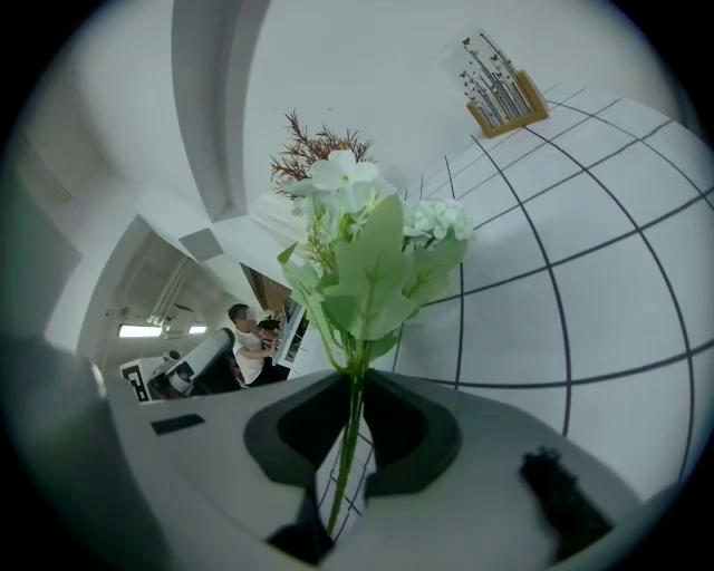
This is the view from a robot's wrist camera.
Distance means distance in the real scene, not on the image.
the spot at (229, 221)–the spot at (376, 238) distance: 1.113 m
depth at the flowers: 0.083 m
